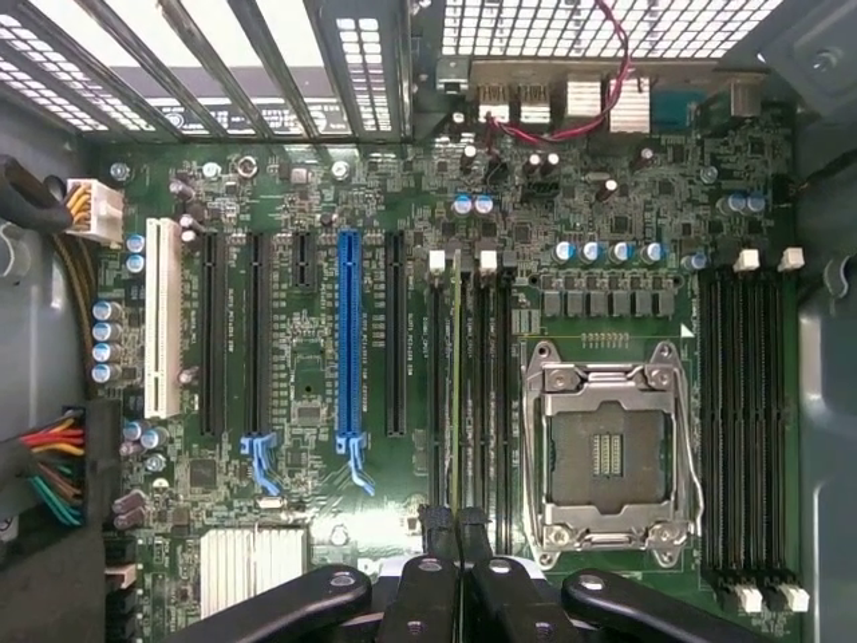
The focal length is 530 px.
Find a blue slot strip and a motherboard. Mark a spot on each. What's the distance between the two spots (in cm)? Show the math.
Blue slot strip: at (350, 253), depth: about 23.5 cm
Motherboard: at (352, 338), depth: about 23.4 cm
Gap in the image plane: about 3.8 cm
Depth gap = 23.5 - 23.4 = 0.1 cm
Distance = sqrt(gap in the image plane^2 + depth gap^2) = sqrt(3.8^2 + 0.1^2) = 3.8 cm
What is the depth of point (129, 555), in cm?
23.3
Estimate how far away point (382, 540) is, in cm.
23.9
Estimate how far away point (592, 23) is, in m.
0.185
